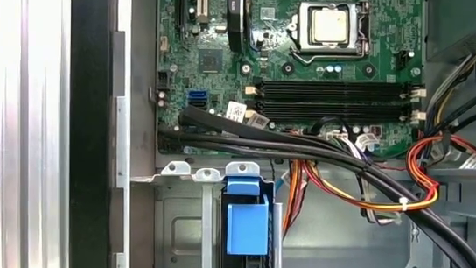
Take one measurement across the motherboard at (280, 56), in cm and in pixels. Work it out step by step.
Real span ≈ 24.6 cm
Endpoints: (158, 55), (422, 59)
Span in pixels = sqrt((422 - 158)^2 + (59 - 55)^2) = 264 px
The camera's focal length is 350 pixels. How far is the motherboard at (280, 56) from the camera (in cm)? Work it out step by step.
Distance = focal length * real span / span in pixels = 350 * 24.6 / 264 = 32.6 cm
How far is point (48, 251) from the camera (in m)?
0.34
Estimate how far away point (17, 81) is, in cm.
33.4
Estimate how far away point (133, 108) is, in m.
0.25
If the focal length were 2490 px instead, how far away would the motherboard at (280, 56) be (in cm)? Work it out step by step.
Distance = focal length * real span / span in pixels = 2490 * 24.6 / 264 = 232.0 cm
